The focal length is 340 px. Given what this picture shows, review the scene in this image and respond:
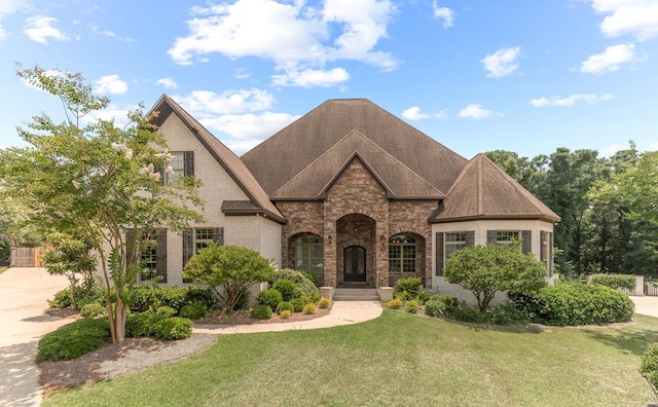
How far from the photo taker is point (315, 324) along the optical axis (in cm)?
1188

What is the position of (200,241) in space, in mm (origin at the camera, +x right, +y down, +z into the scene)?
(-5665, 1661, 14992)

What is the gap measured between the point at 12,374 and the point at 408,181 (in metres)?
16.9

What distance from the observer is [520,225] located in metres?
15.3

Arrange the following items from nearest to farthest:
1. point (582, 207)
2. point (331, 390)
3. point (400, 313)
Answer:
point (331, 390)
point (400, 313)
point (582, 207)

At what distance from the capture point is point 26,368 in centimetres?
796

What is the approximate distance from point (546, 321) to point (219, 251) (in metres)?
12.9

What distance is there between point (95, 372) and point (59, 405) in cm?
147

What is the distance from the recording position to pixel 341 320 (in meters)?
12.4

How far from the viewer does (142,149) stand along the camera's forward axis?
9320 mm

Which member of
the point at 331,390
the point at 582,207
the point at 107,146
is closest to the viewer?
the point at 331,390

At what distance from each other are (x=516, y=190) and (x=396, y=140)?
8.06 m

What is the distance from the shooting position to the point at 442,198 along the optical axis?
18031mm

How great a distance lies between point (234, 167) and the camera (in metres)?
16.9

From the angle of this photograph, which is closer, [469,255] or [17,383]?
[17,383]

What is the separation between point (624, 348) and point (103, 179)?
15746 millimetres

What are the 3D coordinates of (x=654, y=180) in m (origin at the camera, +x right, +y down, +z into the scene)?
(10.36, -0.74, 10.78)

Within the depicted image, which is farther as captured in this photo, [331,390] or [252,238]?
[252,238]

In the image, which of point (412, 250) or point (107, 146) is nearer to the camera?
point (107, 146)

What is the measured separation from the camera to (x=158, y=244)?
14875 mm

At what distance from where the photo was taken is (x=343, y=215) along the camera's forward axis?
1756cm

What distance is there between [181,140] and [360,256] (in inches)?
443

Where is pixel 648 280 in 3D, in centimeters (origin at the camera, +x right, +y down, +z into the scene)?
(2188, 525, 2322)
